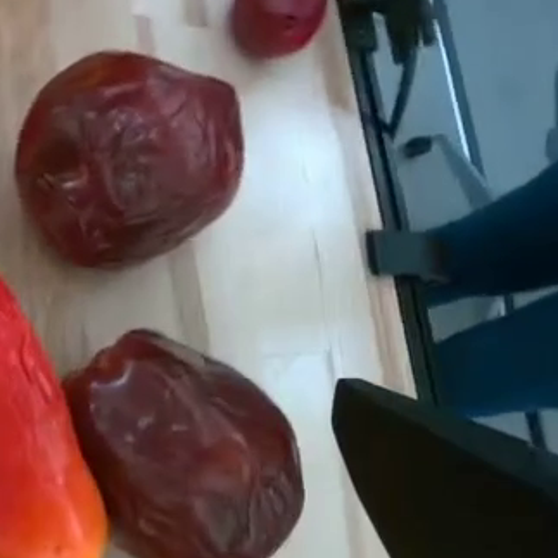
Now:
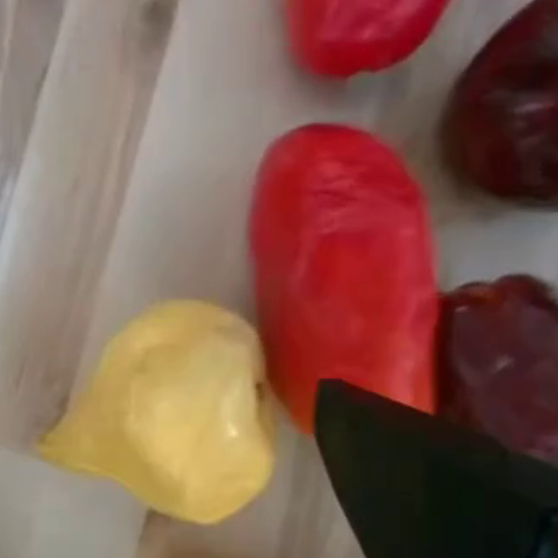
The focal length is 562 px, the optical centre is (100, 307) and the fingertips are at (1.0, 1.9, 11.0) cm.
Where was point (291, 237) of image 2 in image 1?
out of view
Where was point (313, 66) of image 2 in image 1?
out of view
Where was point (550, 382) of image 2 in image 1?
[182, 428]
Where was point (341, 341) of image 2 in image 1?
out of view
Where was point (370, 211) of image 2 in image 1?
out of view
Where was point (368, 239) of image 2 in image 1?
out of view
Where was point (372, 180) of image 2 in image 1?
out of view
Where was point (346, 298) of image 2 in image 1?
out of view
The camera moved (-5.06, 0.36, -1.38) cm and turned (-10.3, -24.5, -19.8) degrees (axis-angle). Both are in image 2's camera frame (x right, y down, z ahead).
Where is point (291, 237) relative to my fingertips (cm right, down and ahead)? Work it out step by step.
Match in image 1: out of view, so can't triangulate
Depth ≈ 18.2 cm
Right of the camera = (x − centre x) × depth ÷ focal length = (291 − 100) × 18.2 ÷ 562 = 6.2 cm
Down from the camera = (y − centre y) × depth ÷ focal length = (237 − 307) × 18.2 ÷ 562 = -2.3 cm
From the fingertips = (right, down, depth) − fingertips = (6.2, -2.3, 18.2) − (1.0, 1.9, 11.0) = (5.2, -4.2, 7.2) cm
Would the fingertips close on that exact spot? no
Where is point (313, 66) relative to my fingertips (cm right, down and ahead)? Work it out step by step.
Match in image 1: out of view, so can't triangulate
Depth ≈ 20.0 cm
Right of the camera ≈ 7.7 cm
Down from the camera ≈ -8.7 cm
From the fingertips = (right, down, depth) − fingertips = (7.7, -8.7, 20.0) − (1.0, 1.9, 11.0) = (6.7, -10.6, 9.0) cm
Would the fingertips close on that exact spot? no
